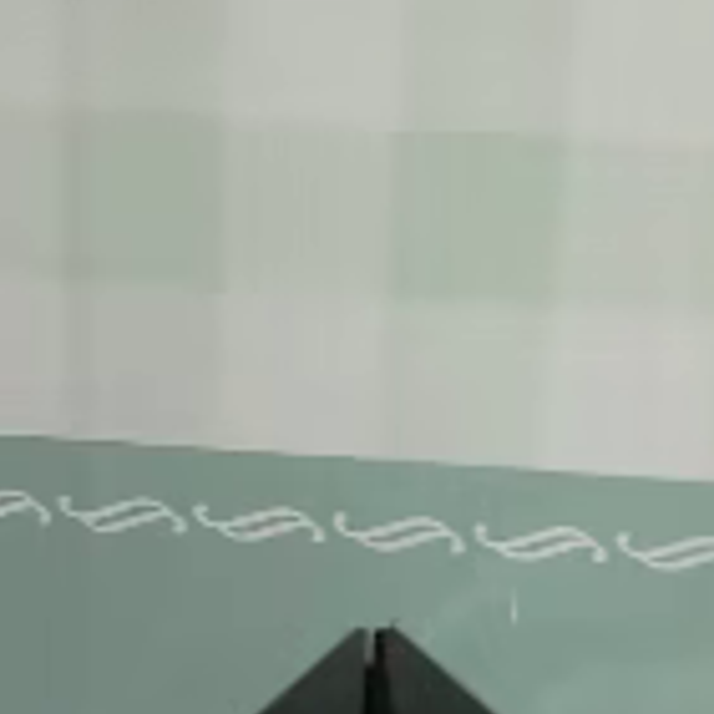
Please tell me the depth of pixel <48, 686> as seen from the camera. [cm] 32.1
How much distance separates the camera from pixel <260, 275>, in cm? 29.8
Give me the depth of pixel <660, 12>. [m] 0.277
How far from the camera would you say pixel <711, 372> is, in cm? 29.3
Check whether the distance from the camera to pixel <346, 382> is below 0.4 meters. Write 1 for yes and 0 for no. 1
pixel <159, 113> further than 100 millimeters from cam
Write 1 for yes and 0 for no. 1
